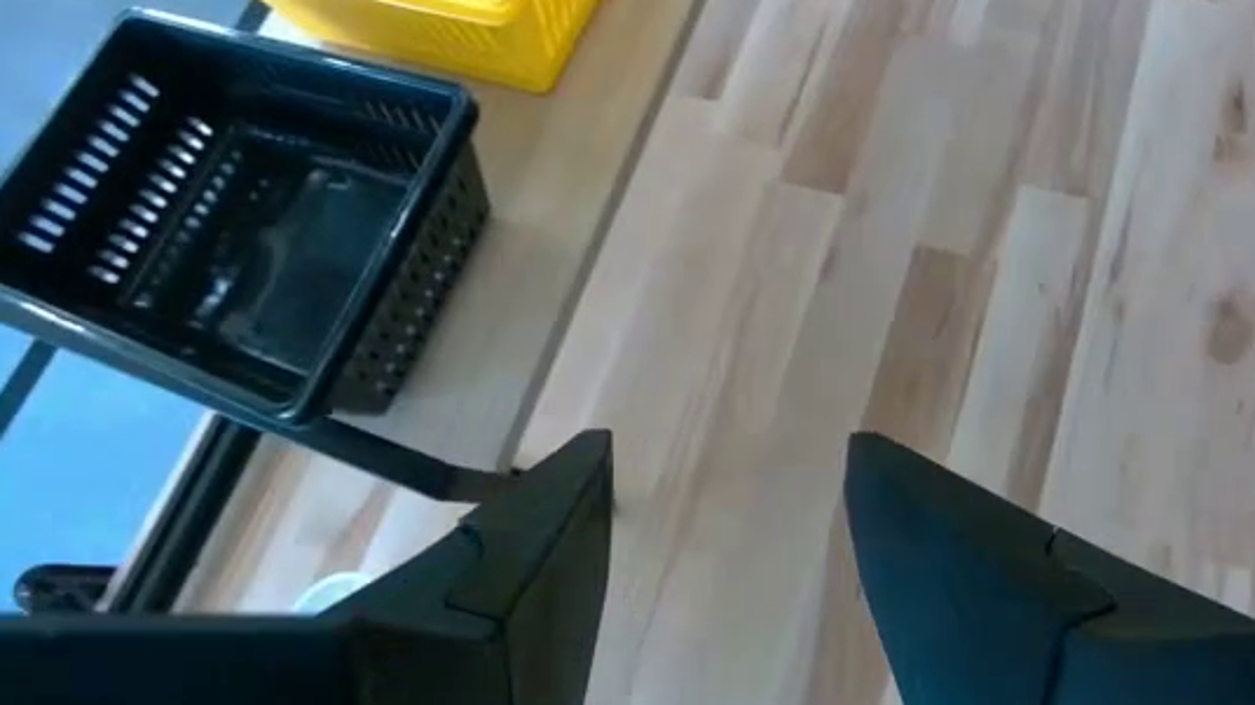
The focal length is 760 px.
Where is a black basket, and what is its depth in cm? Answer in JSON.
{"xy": [230, 221], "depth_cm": 31.8}
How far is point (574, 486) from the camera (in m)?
0.085
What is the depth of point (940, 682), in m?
0.079
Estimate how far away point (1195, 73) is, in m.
0.419
